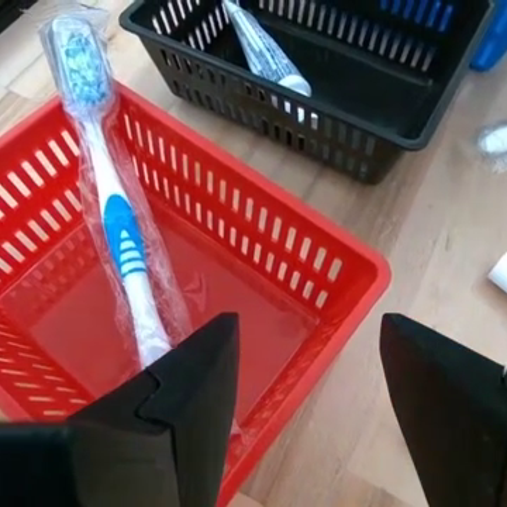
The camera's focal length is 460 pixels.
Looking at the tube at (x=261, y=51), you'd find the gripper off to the right in this shot.
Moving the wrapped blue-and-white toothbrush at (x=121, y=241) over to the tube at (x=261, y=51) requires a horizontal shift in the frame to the right.
